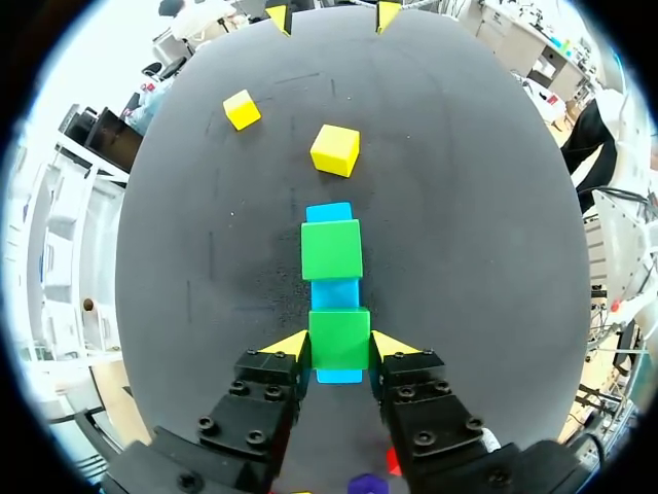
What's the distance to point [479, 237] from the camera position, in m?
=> Point [479, 237] sits about 0.162 meters away.
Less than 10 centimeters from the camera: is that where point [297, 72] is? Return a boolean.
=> False
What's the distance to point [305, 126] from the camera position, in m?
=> Maybe 0.191 meters.
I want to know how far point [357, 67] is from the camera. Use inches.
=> I'd estimate 8.0 inches.
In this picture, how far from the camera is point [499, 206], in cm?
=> Maybe 16.4 centimeters.
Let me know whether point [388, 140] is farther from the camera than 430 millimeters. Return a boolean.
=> False
